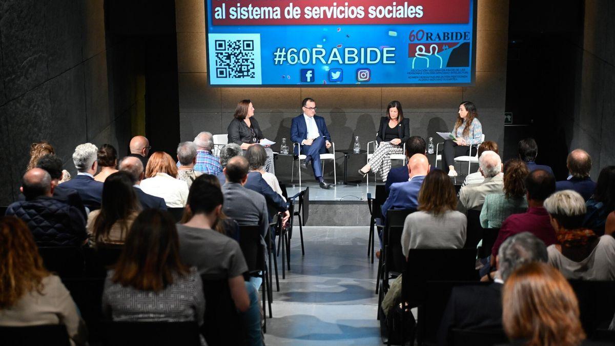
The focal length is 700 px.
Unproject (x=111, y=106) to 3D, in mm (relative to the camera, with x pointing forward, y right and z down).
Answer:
(9789, -2742, -925)

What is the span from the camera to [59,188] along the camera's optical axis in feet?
14.9

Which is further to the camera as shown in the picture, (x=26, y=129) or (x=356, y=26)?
(x=356, y=26)

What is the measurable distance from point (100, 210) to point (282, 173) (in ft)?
21.2

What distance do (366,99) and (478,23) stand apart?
1842 mm

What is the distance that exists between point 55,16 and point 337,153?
4.30 metres

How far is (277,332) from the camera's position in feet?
15.4

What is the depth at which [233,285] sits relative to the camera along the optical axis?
3.01 m

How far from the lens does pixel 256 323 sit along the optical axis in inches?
131

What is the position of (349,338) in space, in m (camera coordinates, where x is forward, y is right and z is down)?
(4.58, 0.28, 1.08)

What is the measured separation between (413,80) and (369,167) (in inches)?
60.7

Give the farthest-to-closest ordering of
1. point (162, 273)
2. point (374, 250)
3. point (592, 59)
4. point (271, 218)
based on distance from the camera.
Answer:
1. point (592, 59)
2. point (374, 250)
3. point (271, 218)
4. point (162, 273)

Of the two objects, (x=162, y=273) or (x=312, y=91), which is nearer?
(x=162, y=273)

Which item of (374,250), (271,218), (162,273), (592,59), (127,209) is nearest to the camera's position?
(162,273)

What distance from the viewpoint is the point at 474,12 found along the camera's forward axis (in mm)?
9250

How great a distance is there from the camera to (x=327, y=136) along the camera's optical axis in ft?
30.1

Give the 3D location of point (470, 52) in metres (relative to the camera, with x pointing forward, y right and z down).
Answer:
(9.39, 2.19, -1.62)

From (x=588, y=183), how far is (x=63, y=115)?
529 centimetres

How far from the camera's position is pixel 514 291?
6.88 ft

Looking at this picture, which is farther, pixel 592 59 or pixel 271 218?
pixel 592 59

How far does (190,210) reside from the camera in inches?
126

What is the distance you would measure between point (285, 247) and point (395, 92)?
372 cm

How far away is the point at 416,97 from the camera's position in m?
9.83
